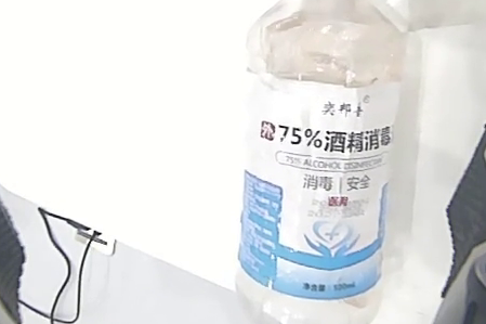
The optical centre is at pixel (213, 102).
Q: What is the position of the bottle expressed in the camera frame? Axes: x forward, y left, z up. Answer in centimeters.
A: (19.7, -3.8, 1.7)
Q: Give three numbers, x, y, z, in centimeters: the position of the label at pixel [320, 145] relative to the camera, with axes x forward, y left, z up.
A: (20.2, -3.8, -1.7)
